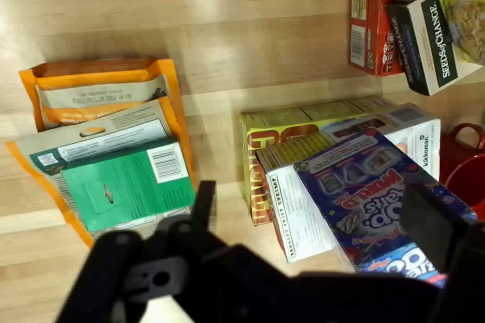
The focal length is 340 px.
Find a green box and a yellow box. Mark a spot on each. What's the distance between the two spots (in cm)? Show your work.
Green box: pixel (129, 185), depth ≈ 37.8 cm
Yellow box: pixel (269, 127), depth ≈ 39.6 cm
Offset in the image plane ≈ 17.0 cm
Depth offset = 39.6 - 37.8 = 1.8 cm
Straight-line distance = sqrt(offset in the image plane^2 + depth offset^2) = sqrt(17.0^2 + 1.8^2) = 17.1 cm
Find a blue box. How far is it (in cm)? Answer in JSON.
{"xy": [355, 175], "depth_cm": 32.3}
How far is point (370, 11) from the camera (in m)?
0.368
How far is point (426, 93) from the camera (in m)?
0.368
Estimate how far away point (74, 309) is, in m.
0.079
